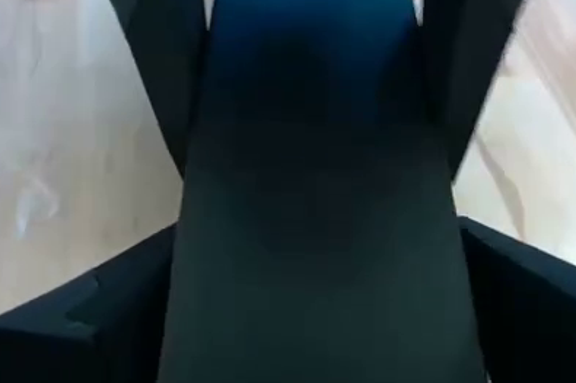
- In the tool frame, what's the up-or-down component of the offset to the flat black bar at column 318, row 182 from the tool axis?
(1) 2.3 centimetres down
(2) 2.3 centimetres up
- 2
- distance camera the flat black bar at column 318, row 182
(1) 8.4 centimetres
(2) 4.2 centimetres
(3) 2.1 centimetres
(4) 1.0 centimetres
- 1
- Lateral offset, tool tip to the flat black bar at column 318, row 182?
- 0.4 centimetres to the left
